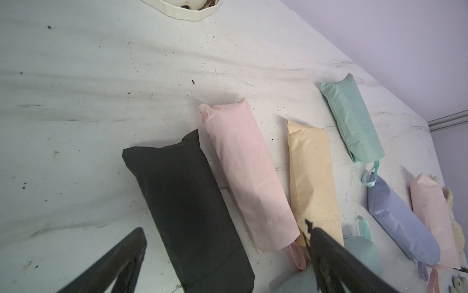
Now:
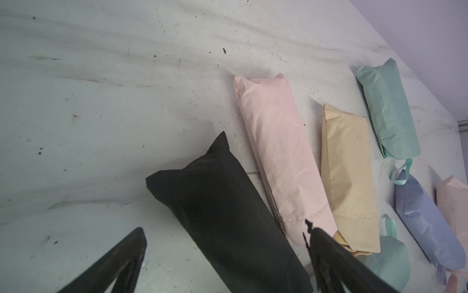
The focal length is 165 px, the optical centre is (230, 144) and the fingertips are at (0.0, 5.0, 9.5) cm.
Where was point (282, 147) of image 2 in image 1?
[243, 164]
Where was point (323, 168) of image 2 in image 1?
[291, 177]
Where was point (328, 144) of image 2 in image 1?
[293, 155]
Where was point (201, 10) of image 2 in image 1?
[170, 49]
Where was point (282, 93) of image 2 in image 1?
[241, 116]
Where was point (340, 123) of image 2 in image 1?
[301, 136]
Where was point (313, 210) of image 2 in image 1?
[274, 217]
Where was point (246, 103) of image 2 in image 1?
[209, 128]
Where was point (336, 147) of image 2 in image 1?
[299, 158]
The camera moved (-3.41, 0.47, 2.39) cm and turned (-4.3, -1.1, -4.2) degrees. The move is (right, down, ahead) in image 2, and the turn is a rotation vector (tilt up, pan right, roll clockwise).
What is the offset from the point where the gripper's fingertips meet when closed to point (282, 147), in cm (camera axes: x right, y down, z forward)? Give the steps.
Same point in image 1: (243, 164)
Lens distortion: small
With the camera's turn undone = (243, 164) rotated by (4.3, 1.1, 4.2) degrees = (245, 153)
Parallax in x = 245 - 282 = -37 px
Pixels from centre = 245 - 230 = 15 px
Depth = (focal length * move right - pixels from centre * move ahead) / parallax = (165 * (-3.41) - 15 * 2.39) / (-37) = (-562.65 - 35.85) / (-37) = -598.5 / (-37) = 16.2 cm
Right of the camera = (x - centre x) * depth / focal length = (282 - 230) * 16.2 / 165 = 5.1 cm
Down from the camera = (y - centre y) * depth / focal length = (147 - 144) * 16.2 / 165 = 0.3 cm
Offset = (right, down, depth) - fingertips = (5.1, 0.3, 16.2) - (0.0, 5.0, 9.5) = (5.1, -4.7, 6.7) cm
Would the fingertips close on that exact spot? no
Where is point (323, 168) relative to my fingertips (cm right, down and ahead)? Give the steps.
Same point in image 1: (291, 177)
Lens distortion: small
With the camera's turn undone = (291, 177) rotated by (4.3, 1.1, 4.2) degrees = (292, 169)
Parallax in x = 292 - 323 = -31 px
Pixels from centre = 292 - 230 = 62 px
Depth = (focal length * move right - pixels from centre * move ahead) / parallax = (165 * (-3.41) - 62 * 2.39) / (-31) = (-562.65 - 148.18) / (-31) = -710.83 / (-31) = 22.9 cm
Right of the camera ~ 13.0 cm
Down from the camera ~ 3.1 cm
Offset = (right, down, depth) - fingertips = (13.0, 3.1, 22.9) - (0.0, 5.0, 9.5) = (13.0, -1.9, 13.4) cm
Would the fingertips close on that exact spot? no
